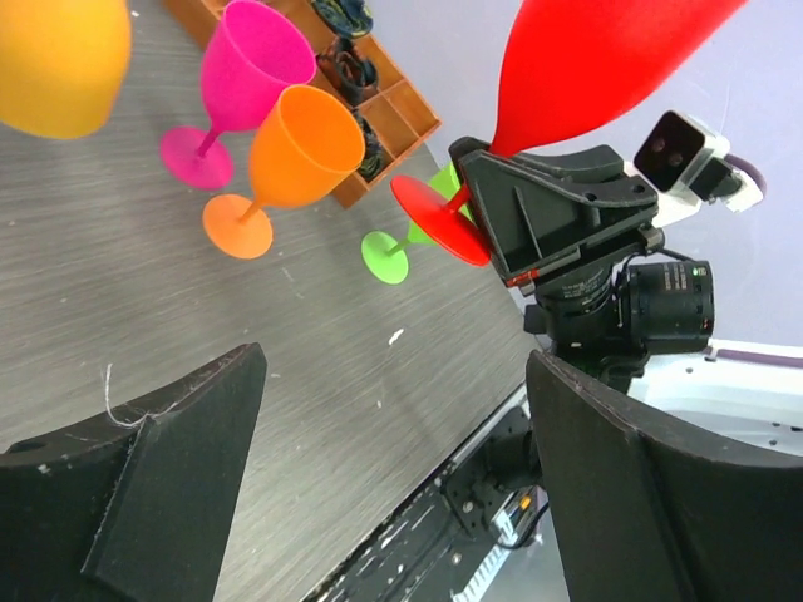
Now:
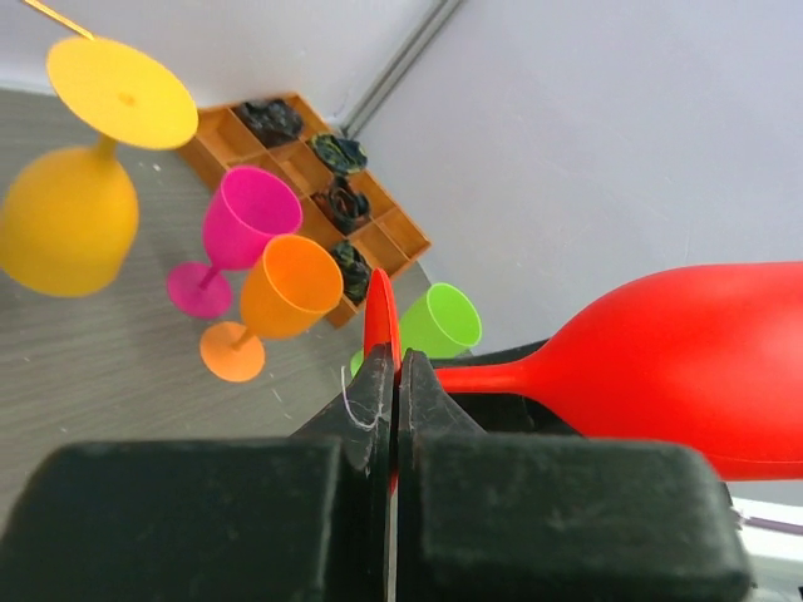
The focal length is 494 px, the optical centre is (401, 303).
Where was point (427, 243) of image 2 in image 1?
[437, 122]
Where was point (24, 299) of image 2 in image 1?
out of view
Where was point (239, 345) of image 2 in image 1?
[244, 220]
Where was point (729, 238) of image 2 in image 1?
[773, 113]
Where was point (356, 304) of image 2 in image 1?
[368, 181]
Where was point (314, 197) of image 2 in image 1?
[317, 60]
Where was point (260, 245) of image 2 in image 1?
[272, 94]
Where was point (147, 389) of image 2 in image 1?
[149, 262]
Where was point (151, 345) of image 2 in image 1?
[149, 215]
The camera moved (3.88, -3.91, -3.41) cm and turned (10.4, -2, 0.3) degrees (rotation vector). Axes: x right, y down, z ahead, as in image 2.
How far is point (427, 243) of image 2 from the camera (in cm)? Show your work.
Same point in image 1: (437, 122)
Lens distortion: small
With the camera's turn undone = (437, 122) rotated by (-10.4, 2, -0.3) degrees = (452, 218)
Disparity in x = 452 - 427 = 25 px
Pixels from centre = 452 - 401 = 51 px
Depth = (focal length * move right - pixels from centre * move ahead) / disparity = (494 * 3.88 - 51 * (-3.41)) / 25 = (1916.72 - (-173.91)) / 25 = 2090.63 / 25 = 83.6 cm
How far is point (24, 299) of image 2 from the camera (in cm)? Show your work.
Same point in image 1: out of view, so can't triangulate
Depth by eye ~ 44.4 cm
